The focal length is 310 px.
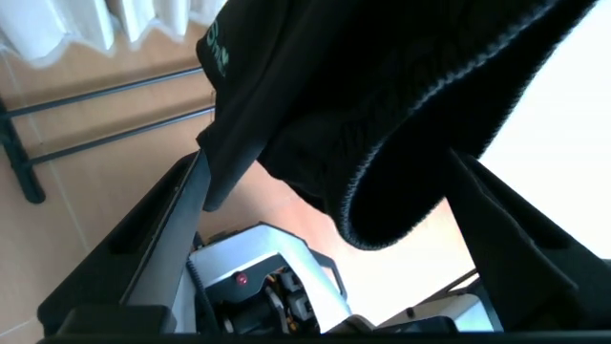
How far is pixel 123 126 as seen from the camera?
3.536 feet

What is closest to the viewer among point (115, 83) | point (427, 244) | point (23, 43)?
point (23, 43)

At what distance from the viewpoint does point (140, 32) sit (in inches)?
43.89

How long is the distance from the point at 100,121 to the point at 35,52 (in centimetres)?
26.7

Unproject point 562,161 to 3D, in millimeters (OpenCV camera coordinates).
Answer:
(1100, -41, 1312)

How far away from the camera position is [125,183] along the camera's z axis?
1054 millimetres

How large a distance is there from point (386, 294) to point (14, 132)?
1469mm

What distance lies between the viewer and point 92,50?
3.567 ft

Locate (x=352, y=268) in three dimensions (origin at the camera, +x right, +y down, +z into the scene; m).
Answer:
(0.208, 0.407, 1.318)

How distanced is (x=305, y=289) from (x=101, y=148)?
820 millimetres

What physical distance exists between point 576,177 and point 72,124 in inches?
76.19

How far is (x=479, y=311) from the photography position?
364mm

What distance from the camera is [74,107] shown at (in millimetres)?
1031

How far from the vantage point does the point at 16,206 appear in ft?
3.060

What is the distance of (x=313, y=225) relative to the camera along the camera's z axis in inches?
50.70

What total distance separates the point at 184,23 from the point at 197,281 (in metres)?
0.919

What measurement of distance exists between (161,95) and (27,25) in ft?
1.297

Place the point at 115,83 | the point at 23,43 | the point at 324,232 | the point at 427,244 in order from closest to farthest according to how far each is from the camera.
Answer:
the point at 23,43 < the point at 115,83 < the point at 324,232 < the point at 427,244

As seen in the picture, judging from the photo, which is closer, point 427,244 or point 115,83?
point 115,83

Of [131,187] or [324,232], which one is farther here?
[324,232]

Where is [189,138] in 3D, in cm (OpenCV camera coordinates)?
(-42.4, -12.6, 115.7)

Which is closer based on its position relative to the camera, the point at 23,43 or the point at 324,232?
the point at 23,43

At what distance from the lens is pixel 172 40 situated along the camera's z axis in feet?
3.933
